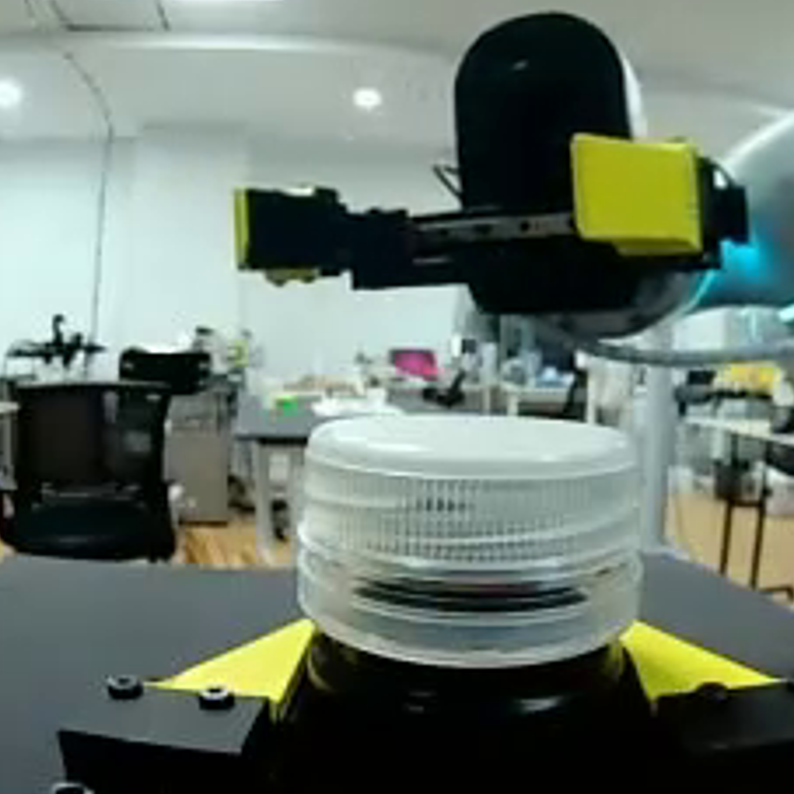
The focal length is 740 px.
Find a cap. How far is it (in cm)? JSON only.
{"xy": [466, 540], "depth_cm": 7.8}
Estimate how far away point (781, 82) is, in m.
3.726
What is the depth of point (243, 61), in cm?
348.5
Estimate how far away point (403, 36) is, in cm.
345.9
